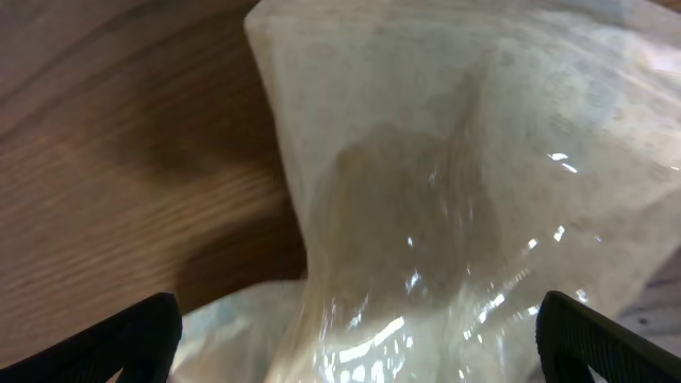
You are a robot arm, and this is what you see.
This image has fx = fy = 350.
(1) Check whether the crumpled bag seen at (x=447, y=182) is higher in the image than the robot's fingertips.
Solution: yes
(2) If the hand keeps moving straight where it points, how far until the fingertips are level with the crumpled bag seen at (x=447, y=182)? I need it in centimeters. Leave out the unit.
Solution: 5.5
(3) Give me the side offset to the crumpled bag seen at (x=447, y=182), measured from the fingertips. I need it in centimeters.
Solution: right: 4.2
